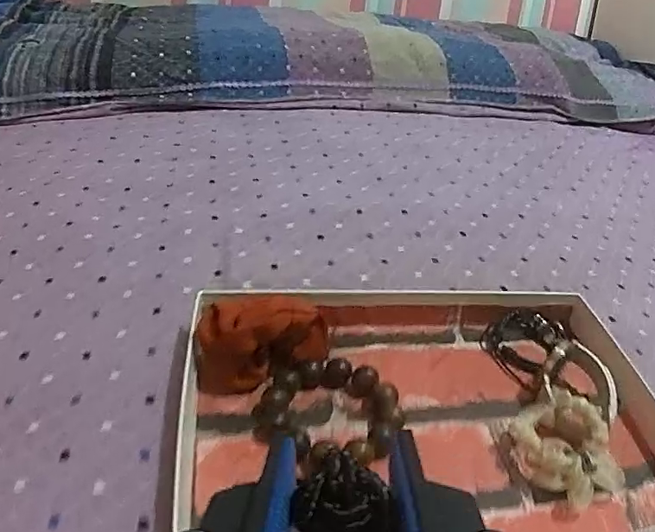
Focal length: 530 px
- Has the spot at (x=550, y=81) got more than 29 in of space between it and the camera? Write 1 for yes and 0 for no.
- 1
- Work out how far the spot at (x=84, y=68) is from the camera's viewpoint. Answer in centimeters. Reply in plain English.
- Along the camera's viewing axis, the spot at (x=84, y=68) is 88.1 cm out.
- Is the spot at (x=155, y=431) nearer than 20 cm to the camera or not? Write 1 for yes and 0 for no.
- 0
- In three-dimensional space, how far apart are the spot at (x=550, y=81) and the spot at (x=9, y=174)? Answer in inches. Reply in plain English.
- The distance of the spot at (x=550, y=81) from the spot at (x=9, y=174) is about 43.6 in.
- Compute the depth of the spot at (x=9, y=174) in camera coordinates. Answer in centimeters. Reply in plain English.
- Measured from the camera, the spot at (x=9, y=174) is 64.5 cm away.
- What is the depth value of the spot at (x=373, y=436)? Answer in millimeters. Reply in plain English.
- The camera sees the spot at (x=373, y=436) at a depth of 321 mm.
